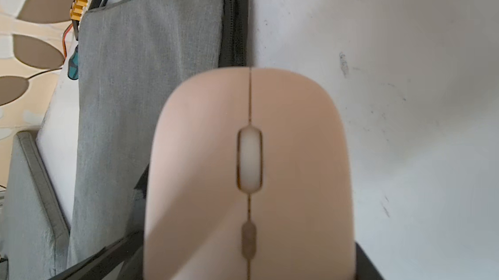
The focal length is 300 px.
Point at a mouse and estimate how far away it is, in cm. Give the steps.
Location: (250, 231)
Endpoints: (145, 215), (353, 215)
Apparent size = 353 - 145 = 208 px
Physical size: about 5.0 cm
Depth = focal length * physical size / apparent size = 300 * 5.0 / 208 = 7.2 cm
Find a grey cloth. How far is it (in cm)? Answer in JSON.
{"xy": [150, 40], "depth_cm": 29.6}
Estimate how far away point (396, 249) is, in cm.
16.5
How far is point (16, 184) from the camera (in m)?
0.640
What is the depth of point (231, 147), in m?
0.074
